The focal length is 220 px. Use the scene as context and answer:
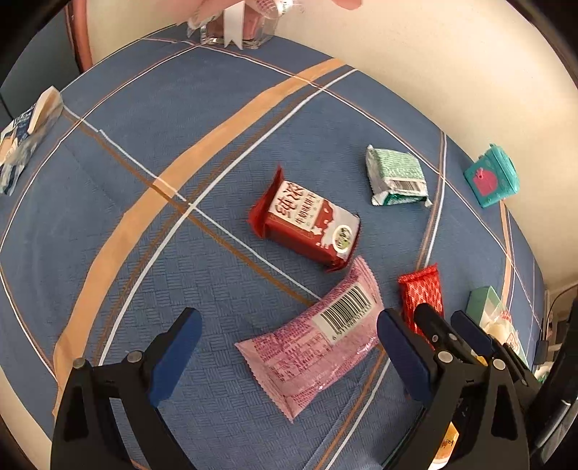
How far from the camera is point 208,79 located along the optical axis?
202 millimetres

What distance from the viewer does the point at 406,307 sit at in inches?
6.45

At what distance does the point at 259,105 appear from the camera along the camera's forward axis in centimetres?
20.1

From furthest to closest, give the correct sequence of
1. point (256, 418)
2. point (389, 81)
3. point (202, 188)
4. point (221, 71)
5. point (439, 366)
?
point (389, 81) > point (221, 71) > point (202, 188) > point (256, 418) > point (439, 366)

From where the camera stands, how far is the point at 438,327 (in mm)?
120

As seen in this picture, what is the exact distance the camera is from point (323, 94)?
0.230m

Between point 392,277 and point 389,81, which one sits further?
point 389,81

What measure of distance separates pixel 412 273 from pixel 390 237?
0.039 meters

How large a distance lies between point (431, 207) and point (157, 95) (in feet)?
1.131

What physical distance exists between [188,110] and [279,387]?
25.4cm

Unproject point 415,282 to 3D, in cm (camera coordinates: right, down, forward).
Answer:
(10.9, 2.9, 16.6)

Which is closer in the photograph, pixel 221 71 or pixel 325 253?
pixel 325 253

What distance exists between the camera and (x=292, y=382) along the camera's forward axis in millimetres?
114

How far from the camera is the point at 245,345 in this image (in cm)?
12.4

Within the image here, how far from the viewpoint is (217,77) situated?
20.5cm

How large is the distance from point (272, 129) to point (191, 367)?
0.698ft

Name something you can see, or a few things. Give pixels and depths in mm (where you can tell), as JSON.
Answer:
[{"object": "blue striped tabletop", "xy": [151, 152], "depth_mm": 159}, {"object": "dark red packet", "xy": [307, 224], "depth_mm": 147}, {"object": "pink packet", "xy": [310, 344], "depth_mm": 119}, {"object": "green packet", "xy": [395, 173], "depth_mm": 184}, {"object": "teal toy box", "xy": [492, 177]}]

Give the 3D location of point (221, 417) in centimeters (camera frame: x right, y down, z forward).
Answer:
(-4.6, 11.7, 11.7)
